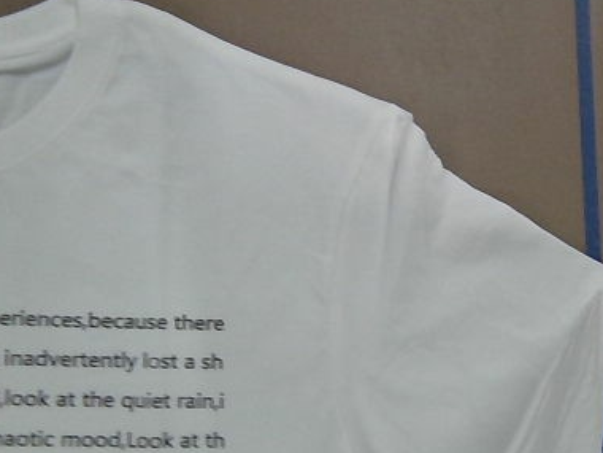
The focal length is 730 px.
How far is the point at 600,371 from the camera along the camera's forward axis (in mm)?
414

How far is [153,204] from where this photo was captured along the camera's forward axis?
0.453m

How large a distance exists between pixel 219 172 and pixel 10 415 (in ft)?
0.609

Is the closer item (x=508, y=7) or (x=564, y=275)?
(x=564, y=275)

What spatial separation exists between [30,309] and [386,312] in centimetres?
20.9

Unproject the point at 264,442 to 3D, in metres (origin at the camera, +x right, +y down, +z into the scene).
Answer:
(-0.022, 0.126, 0.425)

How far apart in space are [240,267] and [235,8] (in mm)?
163

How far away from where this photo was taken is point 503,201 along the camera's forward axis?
17.98 inches

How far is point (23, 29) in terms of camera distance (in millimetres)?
470

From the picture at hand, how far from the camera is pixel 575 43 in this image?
476 mm

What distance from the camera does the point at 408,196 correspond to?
45.6 cm

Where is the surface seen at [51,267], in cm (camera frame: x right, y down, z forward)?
(-14.7, 2.5, 44.6)

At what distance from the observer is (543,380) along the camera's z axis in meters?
0.406

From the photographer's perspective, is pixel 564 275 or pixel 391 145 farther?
pixel 391 145

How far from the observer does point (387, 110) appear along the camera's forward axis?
465 mm

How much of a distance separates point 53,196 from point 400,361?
0.751 feet

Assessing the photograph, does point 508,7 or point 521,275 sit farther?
point 508,7

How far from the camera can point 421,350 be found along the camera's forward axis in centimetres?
42.6

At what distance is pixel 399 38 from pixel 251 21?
94 mm

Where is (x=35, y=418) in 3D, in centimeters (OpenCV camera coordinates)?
(-15.2, 11.1, 42.9)

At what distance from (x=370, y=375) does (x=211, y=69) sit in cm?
21.2
